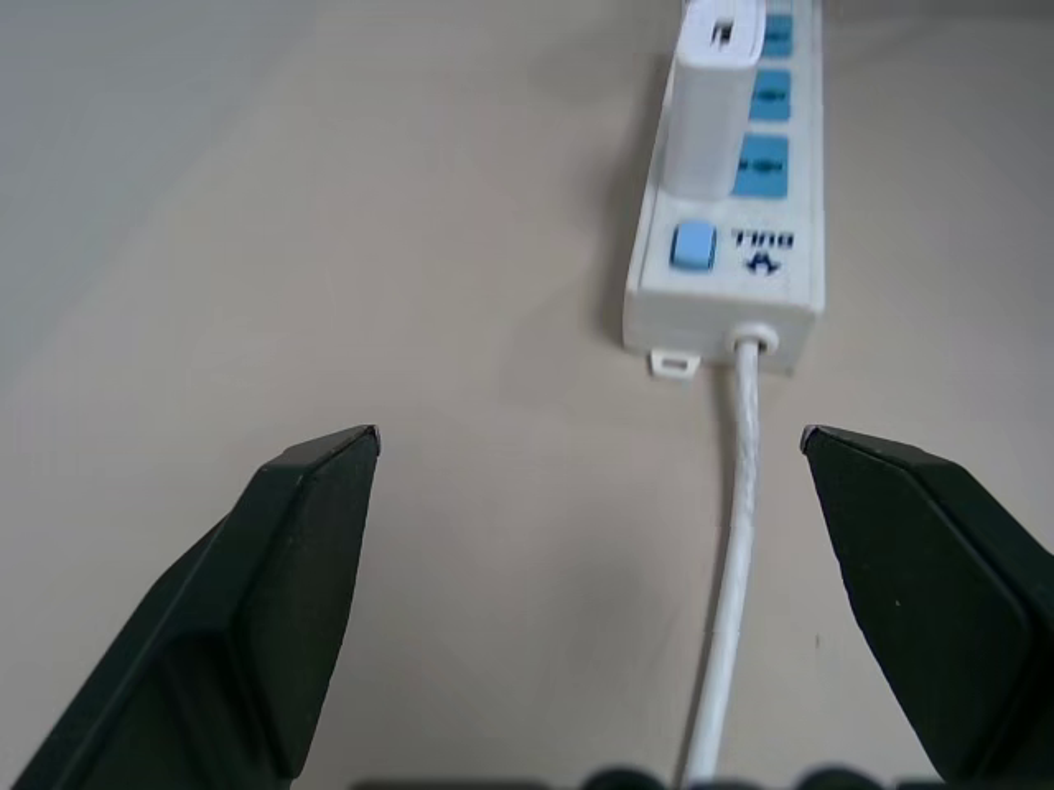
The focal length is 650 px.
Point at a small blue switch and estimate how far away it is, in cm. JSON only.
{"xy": [695, 247], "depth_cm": 19.4}
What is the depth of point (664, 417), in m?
0.213
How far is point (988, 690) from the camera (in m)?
0.064
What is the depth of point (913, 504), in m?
0.075
